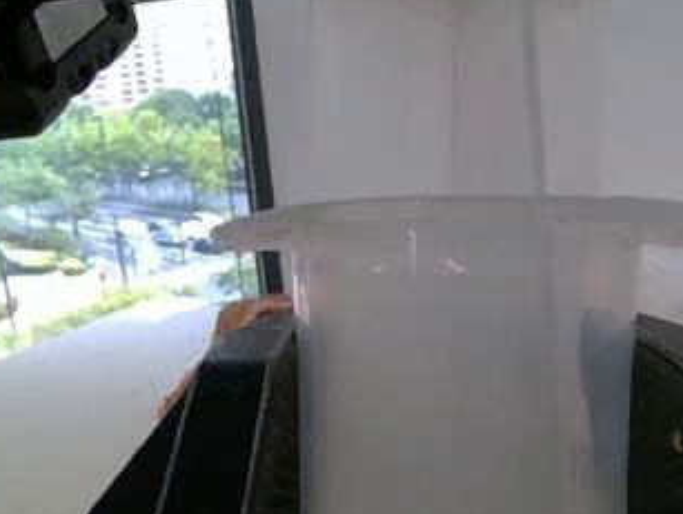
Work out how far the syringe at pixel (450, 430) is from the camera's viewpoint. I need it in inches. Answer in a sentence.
The syringe at pixel (450, 430) sits about 3.2 inches away.
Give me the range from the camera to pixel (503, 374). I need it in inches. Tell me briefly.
Roughly 3.2 inches from the viewpoint.
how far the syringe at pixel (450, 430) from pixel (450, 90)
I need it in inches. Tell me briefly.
1.3 inches
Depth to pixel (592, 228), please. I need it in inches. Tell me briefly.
Roughly 3.1 inches.
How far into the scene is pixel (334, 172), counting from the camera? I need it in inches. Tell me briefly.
Estimated at 3.6 inches.
